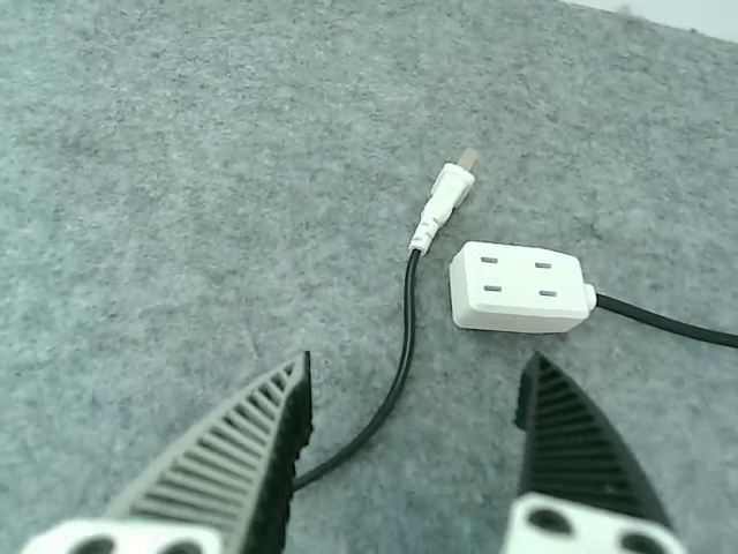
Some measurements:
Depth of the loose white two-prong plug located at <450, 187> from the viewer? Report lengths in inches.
approximately 8.2 inches
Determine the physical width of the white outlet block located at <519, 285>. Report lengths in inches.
approximately 1.2 inches
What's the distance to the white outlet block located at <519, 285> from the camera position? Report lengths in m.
approximately 0.186 meters
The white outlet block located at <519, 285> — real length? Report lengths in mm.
approximately 56 millimeters
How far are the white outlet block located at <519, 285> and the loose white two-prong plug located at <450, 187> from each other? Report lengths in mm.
approximately 50 millimeters
